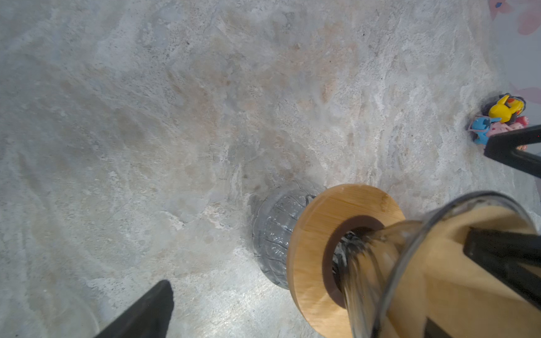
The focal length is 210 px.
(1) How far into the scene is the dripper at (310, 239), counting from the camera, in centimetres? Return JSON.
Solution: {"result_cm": 13.0}
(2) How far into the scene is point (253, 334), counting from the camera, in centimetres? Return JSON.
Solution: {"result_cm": 22.9}
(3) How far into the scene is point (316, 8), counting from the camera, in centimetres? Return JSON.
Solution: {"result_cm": 25.6}
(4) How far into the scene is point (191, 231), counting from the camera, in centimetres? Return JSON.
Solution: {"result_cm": 21.1}
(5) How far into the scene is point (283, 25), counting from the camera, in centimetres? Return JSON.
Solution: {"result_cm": 24.2}
